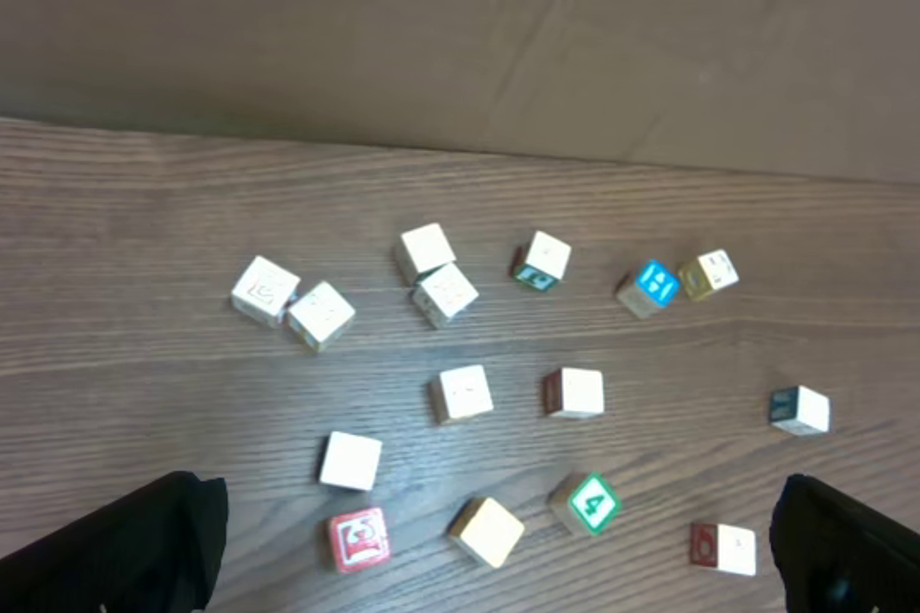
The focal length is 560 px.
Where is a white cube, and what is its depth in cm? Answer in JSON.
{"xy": [350, 463], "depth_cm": 32.5}
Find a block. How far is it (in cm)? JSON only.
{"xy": [487, 529], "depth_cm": 33.7}
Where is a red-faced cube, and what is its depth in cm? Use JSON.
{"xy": [358, 541], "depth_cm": 31.3}
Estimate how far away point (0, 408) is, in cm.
30.7
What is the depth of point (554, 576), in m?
0.371
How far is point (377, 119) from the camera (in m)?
0.415
